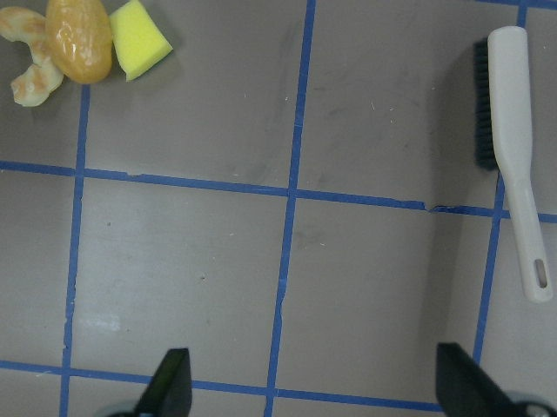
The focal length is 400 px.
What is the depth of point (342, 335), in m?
0.475
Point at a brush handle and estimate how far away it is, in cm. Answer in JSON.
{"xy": [507, 43], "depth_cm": 40.0}
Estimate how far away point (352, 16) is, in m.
0.448
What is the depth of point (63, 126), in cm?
46.1
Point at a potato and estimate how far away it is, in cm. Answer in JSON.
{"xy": [78, 23], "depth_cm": 40.1}
